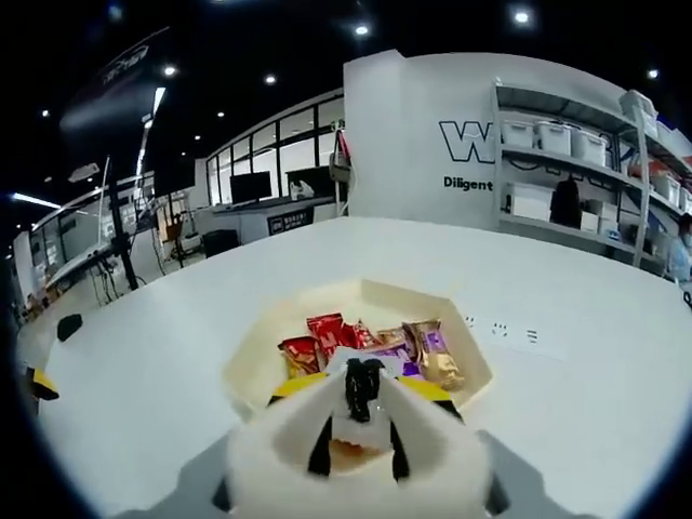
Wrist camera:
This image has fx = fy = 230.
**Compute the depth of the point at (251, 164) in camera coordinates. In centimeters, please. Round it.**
Approximately 411 cm.

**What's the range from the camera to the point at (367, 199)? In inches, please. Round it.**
Approximately 96 in.

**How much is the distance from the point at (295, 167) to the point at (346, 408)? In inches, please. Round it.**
Approximately 161 in.

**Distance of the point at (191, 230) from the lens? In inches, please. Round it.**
Approximately 142 in.

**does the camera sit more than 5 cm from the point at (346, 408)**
Yes.

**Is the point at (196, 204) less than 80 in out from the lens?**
No.

